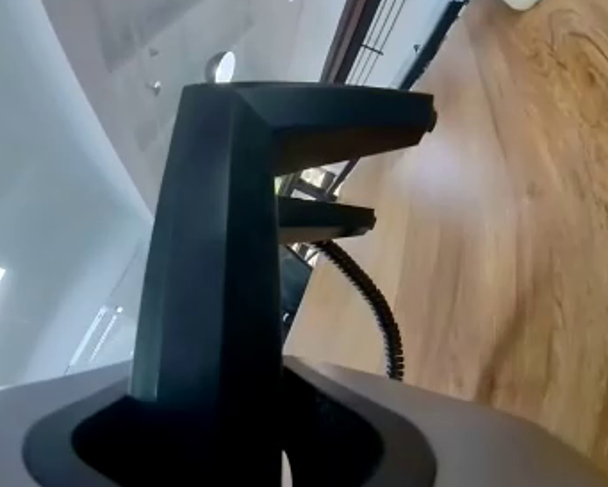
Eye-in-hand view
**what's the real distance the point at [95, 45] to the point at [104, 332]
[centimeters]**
roughly 304.3 cm

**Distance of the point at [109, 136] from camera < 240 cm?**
yes

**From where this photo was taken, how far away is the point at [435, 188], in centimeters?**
That's 40.0 cm.

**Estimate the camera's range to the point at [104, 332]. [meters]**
About 2.547 m.

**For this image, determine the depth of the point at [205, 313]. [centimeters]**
Close to 7.7 cm.

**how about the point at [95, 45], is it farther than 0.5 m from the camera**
yes

